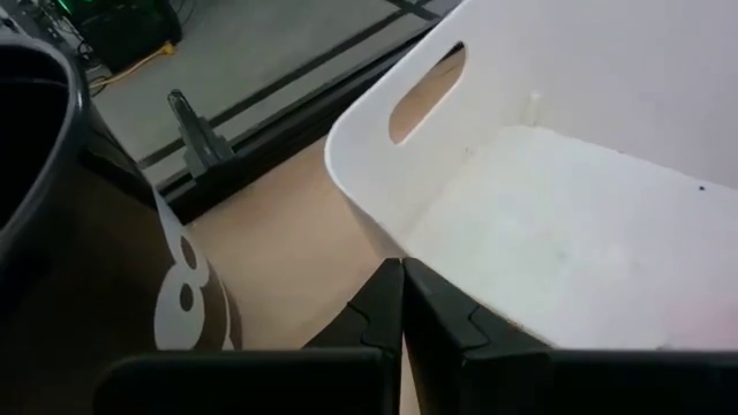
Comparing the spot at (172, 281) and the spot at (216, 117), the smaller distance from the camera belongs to the spot at (172, 281).
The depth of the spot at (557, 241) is 16 centimetres.
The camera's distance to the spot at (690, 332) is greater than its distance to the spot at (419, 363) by 5 centimetres.
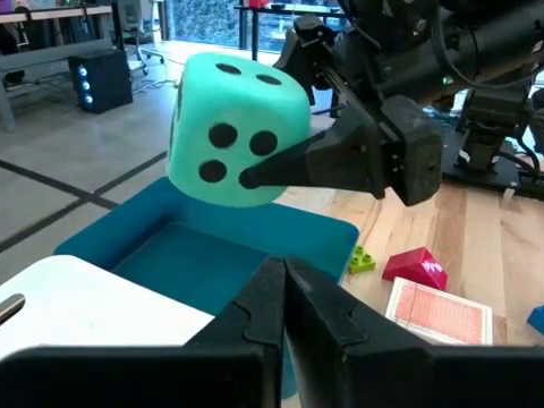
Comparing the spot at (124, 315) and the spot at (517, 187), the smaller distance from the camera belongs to the spot at (124, 315).
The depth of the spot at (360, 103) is 22 centimetres.
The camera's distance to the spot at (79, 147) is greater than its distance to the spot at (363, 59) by 244 centimetres.
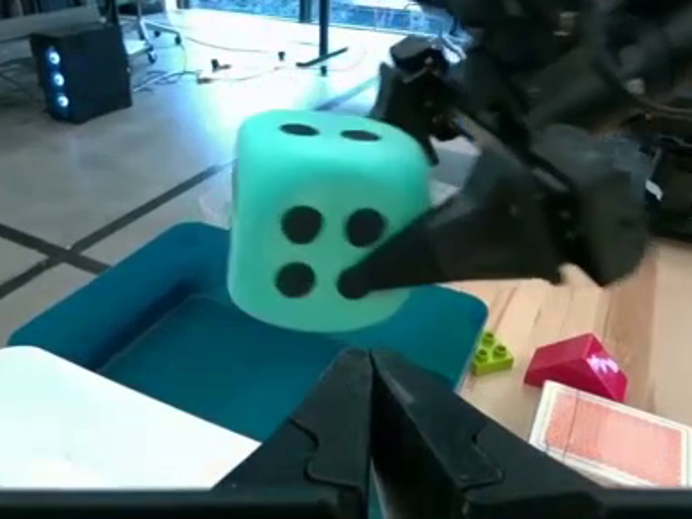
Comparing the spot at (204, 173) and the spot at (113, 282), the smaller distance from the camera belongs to the spot at (113, 282).
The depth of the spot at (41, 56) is 323 centimetres.
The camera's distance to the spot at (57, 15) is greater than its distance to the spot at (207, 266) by 287 centimetres.
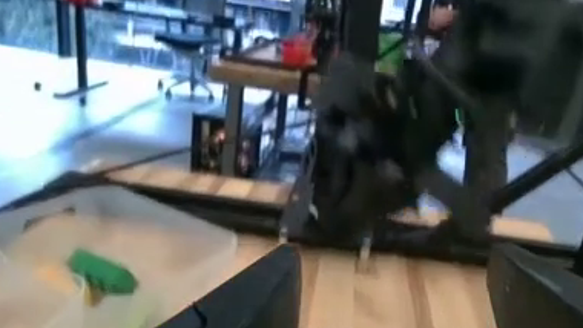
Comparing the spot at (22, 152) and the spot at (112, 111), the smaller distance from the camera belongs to the spot at (22, 152).
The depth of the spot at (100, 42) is 482 centimetres.
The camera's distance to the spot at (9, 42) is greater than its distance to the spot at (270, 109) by 212 centimetres.
